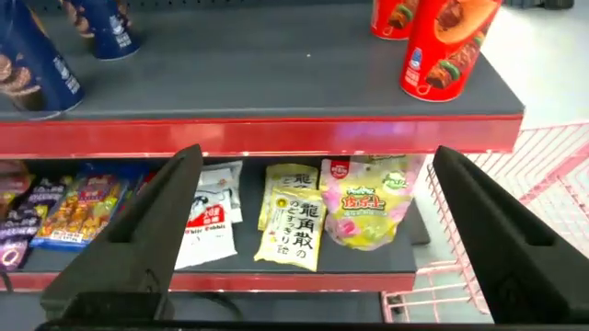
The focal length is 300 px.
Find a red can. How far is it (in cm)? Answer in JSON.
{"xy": [445, 46], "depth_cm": 26.7}
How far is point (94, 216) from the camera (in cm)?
69.7
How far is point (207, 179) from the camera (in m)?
0.76
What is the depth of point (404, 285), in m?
0.66
